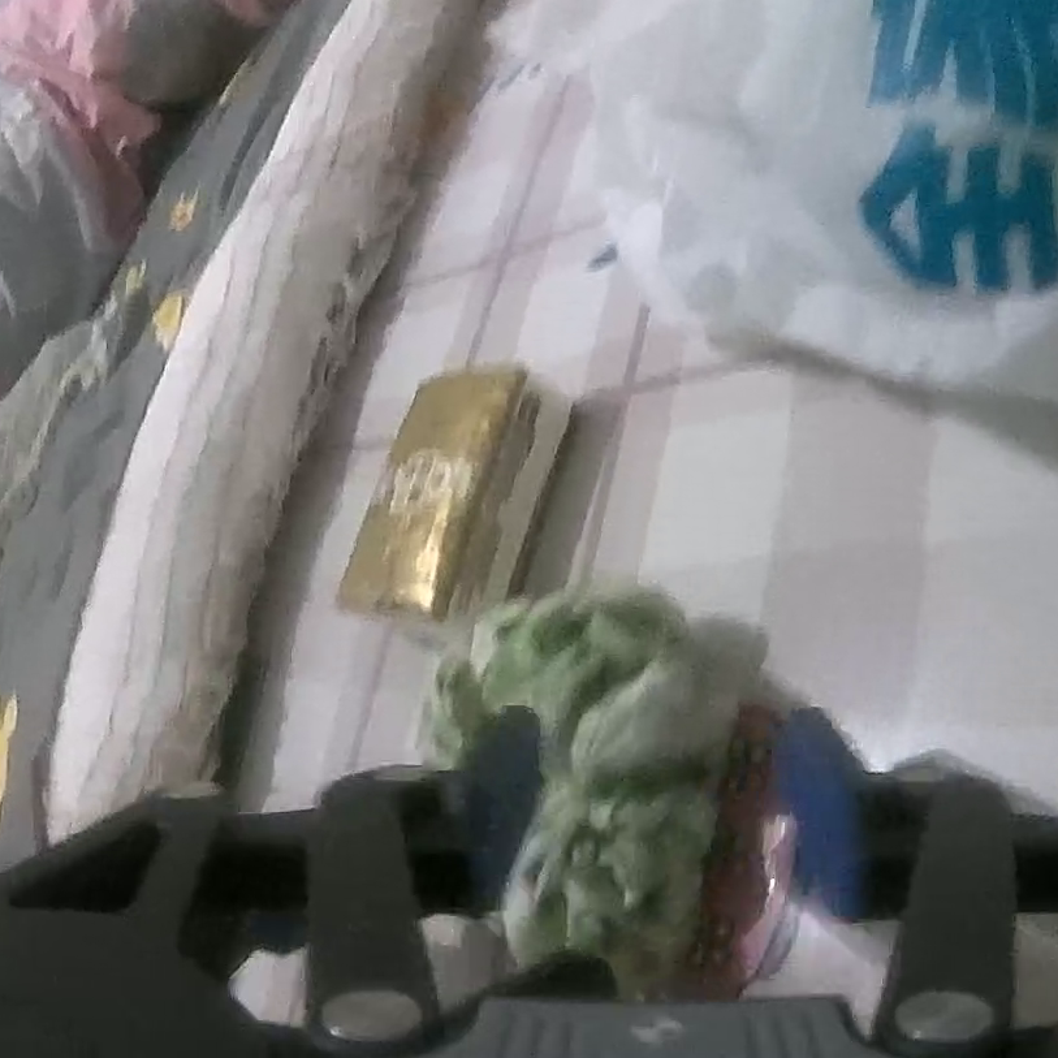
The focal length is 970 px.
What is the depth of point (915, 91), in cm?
11.2
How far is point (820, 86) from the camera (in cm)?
12.0
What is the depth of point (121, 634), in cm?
30.1
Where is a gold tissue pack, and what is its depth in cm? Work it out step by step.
Position in the image: (474, 452)
Edges: (414, 619), (501, 368)
Apparent size = √((501 - 414)² + (619 - 368)²) = 266 px
True size ≈ 7.2 cm
Distance from the camera = focal length · true size / apparent size = 970 · 7.2 / 266 = 26.3 cm
